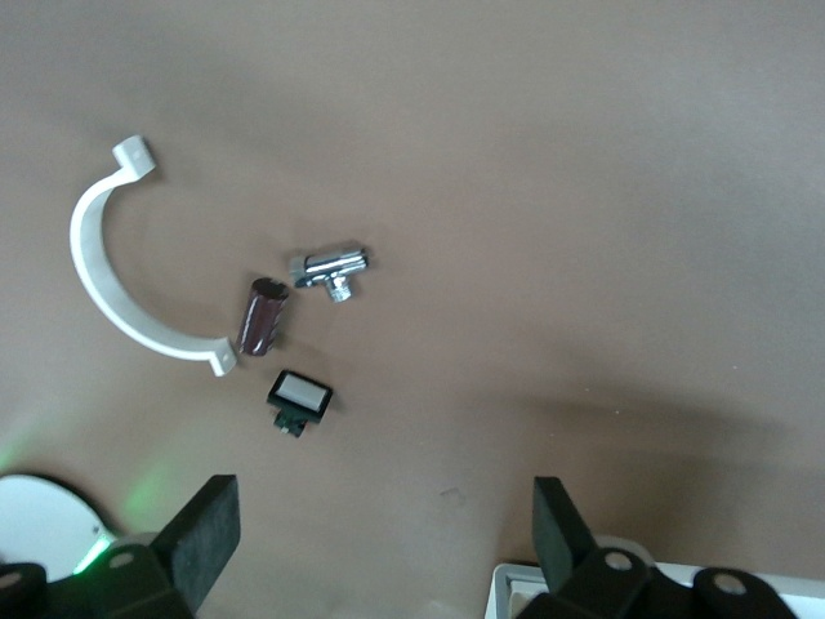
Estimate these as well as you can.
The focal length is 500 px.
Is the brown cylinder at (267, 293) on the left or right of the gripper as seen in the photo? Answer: Left
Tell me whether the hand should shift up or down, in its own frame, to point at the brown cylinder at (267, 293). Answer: Up
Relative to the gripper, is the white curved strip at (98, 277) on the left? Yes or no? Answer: Yes
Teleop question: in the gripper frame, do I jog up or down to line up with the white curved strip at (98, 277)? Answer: Up
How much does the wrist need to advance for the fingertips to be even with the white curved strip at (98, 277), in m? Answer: About 0.254 m
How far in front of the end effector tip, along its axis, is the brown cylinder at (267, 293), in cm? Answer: About 23.0 cm
